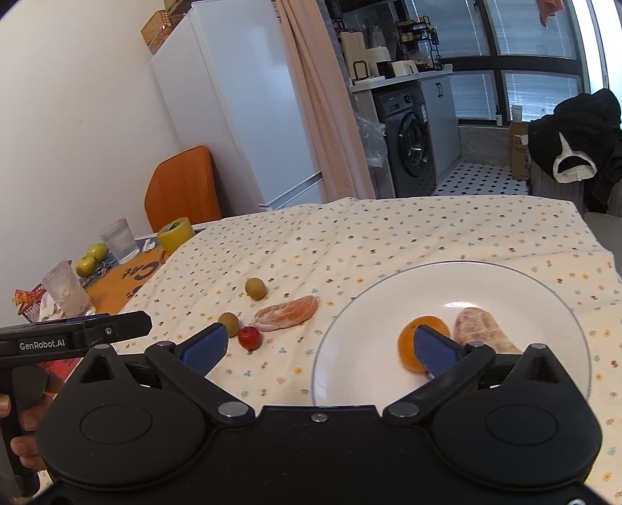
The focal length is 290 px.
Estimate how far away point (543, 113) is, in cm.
167.1
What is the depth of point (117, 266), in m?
0.627
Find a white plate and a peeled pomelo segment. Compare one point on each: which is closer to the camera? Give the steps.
White plate: at (359, 369), depth: about 21.4 cm
Peeled pomelo segment: at (288, 314), depth: about 28.7 cm
Compare the depths: 21.4 < 28.7
Answer: white plate
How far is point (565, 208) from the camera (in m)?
0.315
